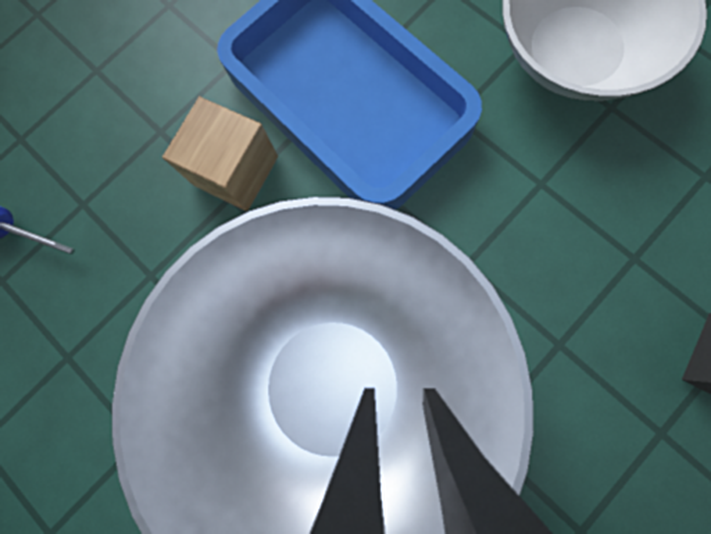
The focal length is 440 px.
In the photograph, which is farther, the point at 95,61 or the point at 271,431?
the point at 95,61

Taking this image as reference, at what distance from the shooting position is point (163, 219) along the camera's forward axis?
239mm

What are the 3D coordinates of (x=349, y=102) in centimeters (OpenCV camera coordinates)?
(-0.3, -9.2, 24.2)

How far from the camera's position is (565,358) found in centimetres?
21.2

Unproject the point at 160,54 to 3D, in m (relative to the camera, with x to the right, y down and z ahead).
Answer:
(-0.116, -0.126, 0.259)

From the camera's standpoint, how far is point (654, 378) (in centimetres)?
20.8

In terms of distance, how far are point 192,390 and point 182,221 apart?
9.2cm

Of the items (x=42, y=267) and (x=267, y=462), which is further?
(x=42, y=267)

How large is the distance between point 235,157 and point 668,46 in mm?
224

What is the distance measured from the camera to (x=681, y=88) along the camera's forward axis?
0.236 meters

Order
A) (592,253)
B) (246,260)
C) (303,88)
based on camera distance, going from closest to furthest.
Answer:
(246,260)
(592,253)
(303,88)

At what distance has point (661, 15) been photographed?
22.6cm

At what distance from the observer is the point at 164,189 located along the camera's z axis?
0.794 ft

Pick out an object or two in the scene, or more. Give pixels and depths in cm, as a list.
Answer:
- screwdriver [7,224]: 23.2 cm
- bowl [296,366]: 21.5 cm
- tray [352,93]: 24.3 cm
- cube [222,153]: 20.5 cm

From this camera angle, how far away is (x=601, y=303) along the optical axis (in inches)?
8.51

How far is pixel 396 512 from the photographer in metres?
0.187

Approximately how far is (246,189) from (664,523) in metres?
0.251

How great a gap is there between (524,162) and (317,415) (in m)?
0.169
